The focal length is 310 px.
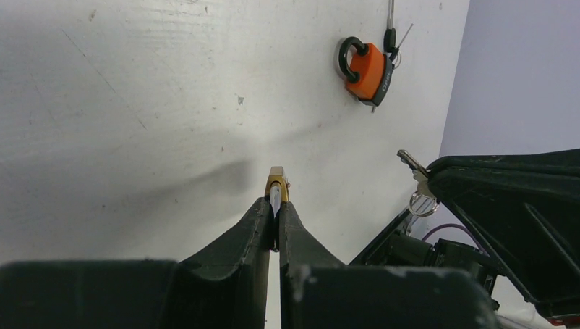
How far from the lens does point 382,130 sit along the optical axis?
14.91 inches

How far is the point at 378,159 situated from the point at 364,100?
0.377ft

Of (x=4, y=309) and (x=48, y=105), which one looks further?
(x=48, y=105)

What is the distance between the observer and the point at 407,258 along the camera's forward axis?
469 mm

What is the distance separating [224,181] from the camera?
0.192 meters

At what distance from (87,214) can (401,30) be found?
1.162ft

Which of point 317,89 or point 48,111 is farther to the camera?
point 317,89

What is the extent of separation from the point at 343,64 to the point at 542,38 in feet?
1.739

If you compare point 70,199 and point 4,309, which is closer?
point 4,309

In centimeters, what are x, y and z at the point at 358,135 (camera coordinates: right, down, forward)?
(7.1, -3.0, 32.8)

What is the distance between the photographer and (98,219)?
0.448ft

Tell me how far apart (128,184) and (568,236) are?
19.1cm

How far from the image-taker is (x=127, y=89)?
13.4 centimetres

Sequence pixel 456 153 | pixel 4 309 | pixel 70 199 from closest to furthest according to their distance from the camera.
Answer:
pixel 4 309, pixel 70 199, pixel 456 153

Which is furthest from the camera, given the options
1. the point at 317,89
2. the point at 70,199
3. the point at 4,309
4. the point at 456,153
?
the point at 456,153

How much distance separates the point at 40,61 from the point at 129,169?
0.054 m

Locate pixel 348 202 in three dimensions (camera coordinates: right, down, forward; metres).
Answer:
(0.065, 0.042, 0.348)

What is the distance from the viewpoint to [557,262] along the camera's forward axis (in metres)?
0.135

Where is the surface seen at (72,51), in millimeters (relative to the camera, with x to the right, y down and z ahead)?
(-81, -42, 116)

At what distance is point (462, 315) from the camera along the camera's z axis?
30 millimetres

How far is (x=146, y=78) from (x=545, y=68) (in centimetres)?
69.7

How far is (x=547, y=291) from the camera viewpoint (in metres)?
0.140

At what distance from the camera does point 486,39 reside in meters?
0.609
